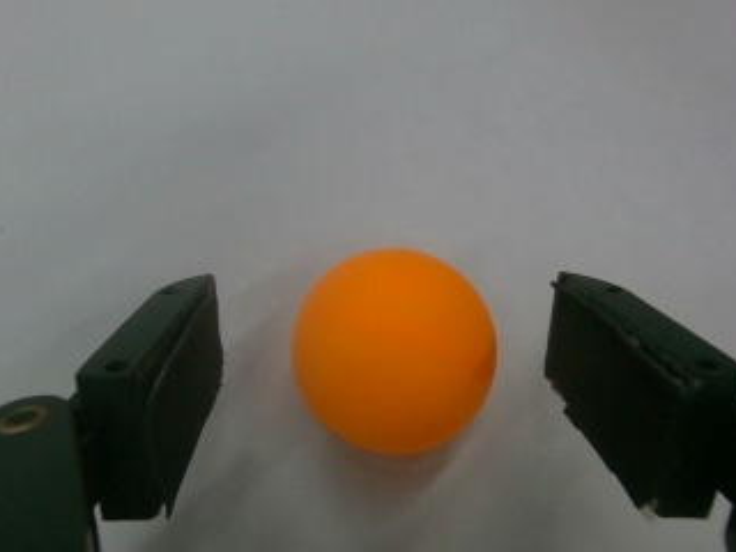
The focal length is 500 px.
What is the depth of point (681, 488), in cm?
6.7
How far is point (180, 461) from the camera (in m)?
0.075
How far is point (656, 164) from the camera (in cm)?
16.2
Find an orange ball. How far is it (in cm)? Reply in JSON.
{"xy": [396, 350], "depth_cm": 8.5}
